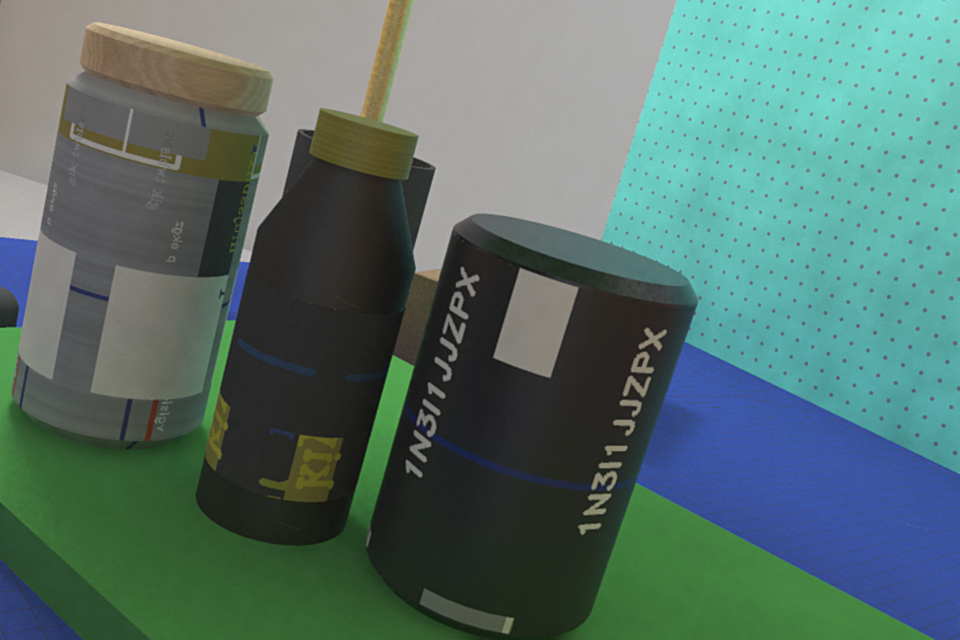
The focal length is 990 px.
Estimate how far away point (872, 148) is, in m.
0.737
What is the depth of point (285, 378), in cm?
28.4
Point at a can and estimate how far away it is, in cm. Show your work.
Position in the image: (525, 426)
Endpoints: (406, 394), (639, 472)
Size in pixels = √((639 − 406)² + (472 − 394)²) = 246 px
Physical size ≈ 7.1 cm
Distance from the camera = focal length × physical size ÷ size in pixels = 990 × 7.1 ÷ 246 = 28.6 cm
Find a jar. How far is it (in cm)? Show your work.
Position in the image: (140, 239)
Endpoints: (90, 445), (182, 43)
Size in pixels = √((182 − 90)² + (445 − 43)²) = 412 px
Physical size ≈ 13.2 cm
Distance from the camera = focal length × physical size ÷ size in pixels = 990 × 13.2 ÷ 412 = 31.7 cm
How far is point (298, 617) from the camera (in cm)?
26.4
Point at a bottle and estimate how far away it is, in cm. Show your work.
Position in the image: (313, 339)
Endpoints: (263, 541), (369, 119)
Size in pixels = √((369 − 263)² + (541 − 119)²) = 435 px
Physical size ≈ 12.9 cm
Distance from the camera = focal length × physical size ÷ size in pixels = 990 × 12.9 ÷ 435 = 29.4 cm
